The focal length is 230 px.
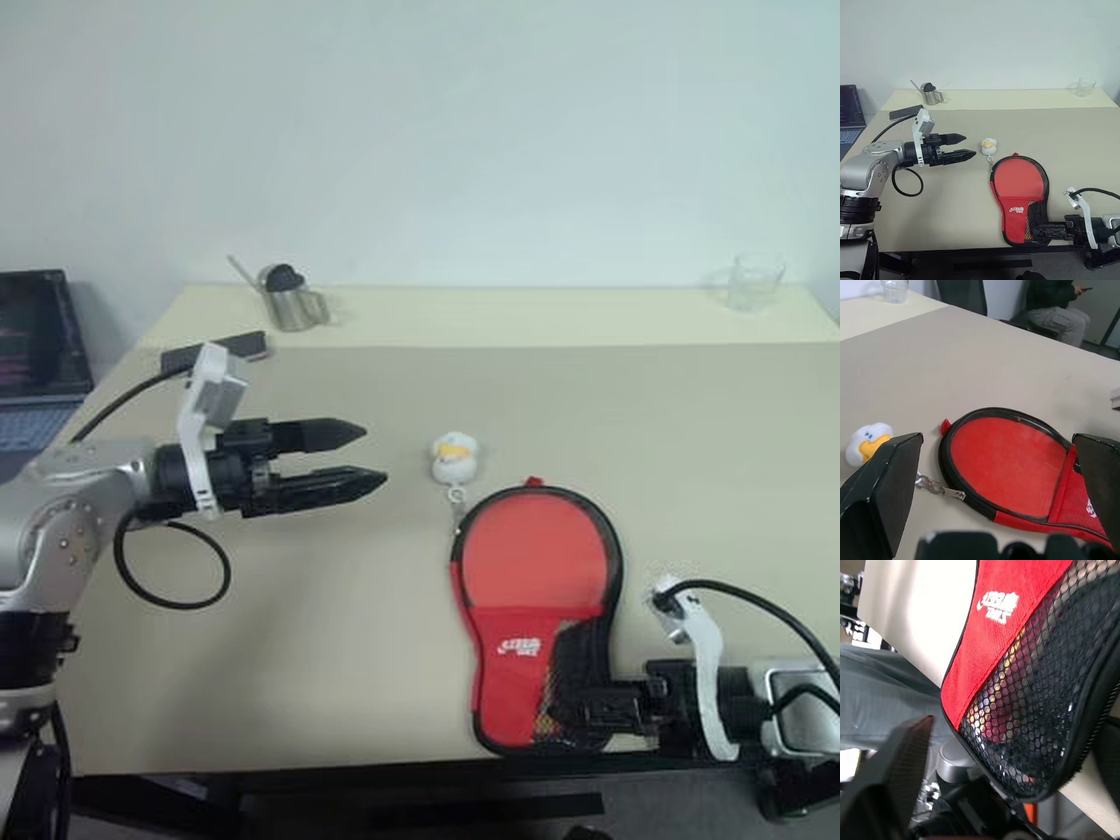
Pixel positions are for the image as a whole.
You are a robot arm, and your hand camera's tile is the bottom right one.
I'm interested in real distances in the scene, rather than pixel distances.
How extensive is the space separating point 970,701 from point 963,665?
2.4 centimetres

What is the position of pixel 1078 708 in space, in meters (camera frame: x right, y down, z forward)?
(0.034, 0.003, 0.079)

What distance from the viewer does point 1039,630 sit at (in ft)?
0.335

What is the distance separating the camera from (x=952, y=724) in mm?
141

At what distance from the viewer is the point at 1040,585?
0.337 feet

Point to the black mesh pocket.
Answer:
[1045,705]

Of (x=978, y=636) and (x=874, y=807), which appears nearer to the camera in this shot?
(x=874, y=807)

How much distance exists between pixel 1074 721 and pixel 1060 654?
2.8 cm

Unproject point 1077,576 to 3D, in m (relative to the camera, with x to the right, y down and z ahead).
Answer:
(0.038, -0.048, 0.088)

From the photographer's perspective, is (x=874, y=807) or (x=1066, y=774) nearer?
(x=874, y=807)

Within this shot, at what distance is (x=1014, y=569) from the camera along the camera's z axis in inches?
4.73

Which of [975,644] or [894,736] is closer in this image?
[894,736]

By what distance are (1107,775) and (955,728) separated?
8.4 cm

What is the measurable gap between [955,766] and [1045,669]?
11.65 inches

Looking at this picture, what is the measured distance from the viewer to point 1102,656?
2.92 inches

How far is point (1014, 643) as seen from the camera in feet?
0.369

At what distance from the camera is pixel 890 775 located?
6.1cm

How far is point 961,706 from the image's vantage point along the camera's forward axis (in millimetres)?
135
